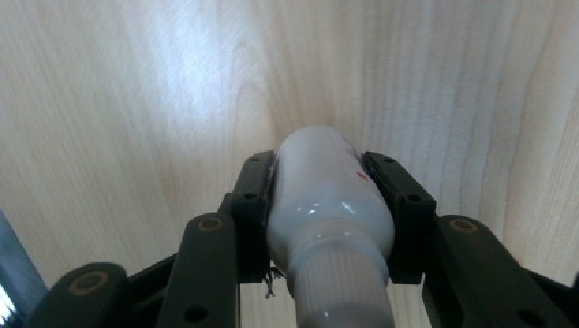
Query: Need the camera-distance difference: the surface at (322, 131) minus the small white bottle near (328, 198). [cm]
Result: ~4.3 cm
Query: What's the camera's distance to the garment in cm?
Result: I'd need a view that shows the garment, and this one doesn't.
